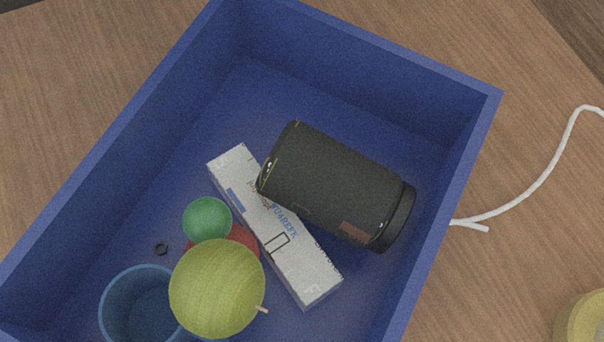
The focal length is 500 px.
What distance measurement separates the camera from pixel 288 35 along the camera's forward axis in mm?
546

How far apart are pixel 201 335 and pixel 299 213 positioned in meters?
0.142

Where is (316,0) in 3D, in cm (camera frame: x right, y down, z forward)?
(1.9, -22.7, 66.5)

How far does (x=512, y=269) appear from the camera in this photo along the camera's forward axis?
20.76 inches

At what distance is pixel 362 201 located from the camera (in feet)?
1.439

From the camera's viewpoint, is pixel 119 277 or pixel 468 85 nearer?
pixel 119 277

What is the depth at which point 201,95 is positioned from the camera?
1.841ft

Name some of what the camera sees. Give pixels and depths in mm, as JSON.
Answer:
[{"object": "box", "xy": [275, 229], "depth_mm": 488}, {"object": "nut", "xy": [159, 244], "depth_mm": 514}, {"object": "ball", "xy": [206, 219], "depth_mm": 414}, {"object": "jar", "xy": [336, 187], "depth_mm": 439}]

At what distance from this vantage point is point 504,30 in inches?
25.95

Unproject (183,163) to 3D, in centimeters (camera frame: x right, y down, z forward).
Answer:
(-13.2, -0.8, 55.7)

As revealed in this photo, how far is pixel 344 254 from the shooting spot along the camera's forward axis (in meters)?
0.523

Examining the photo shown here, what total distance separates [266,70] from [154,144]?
17.7 cm

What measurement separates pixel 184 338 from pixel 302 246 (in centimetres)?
13.5

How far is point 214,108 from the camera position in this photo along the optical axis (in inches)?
23.12

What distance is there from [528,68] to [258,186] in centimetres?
40.0

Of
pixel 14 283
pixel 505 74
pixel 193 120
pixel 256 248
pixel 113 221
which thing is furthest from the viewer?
pixel 505 74

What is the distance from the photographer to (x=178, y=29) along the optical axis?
0.636 metres

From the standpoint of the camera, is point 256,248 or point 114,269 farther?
point 114,269
